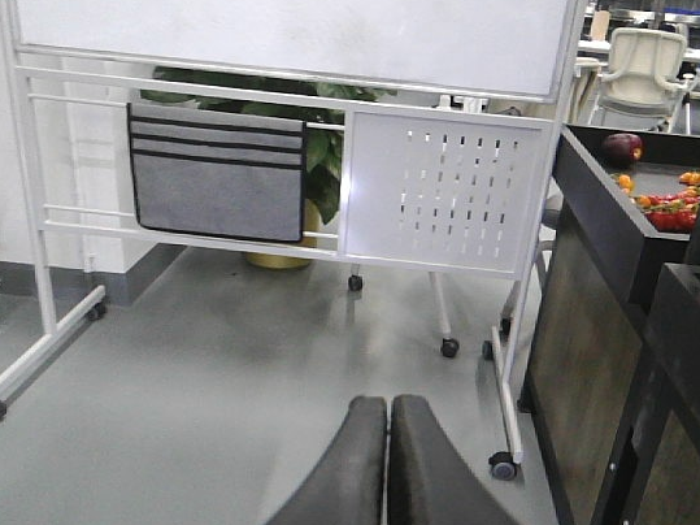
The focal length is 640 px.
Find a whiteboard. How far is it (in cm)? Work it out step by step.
Location: (459, 42)
Edge pixels: (22, 44), (566, 44)
Apparent size = 566 - 22 = 544 px
Real size ≈ 117.9 cm
Depth = focal length · real size / apparent size = 640 · 117.9 / 544 = 138.7 cm
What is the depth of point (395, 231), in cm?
155.4
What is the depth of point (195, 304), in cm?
214.1
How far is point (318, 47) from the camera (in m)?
1.387
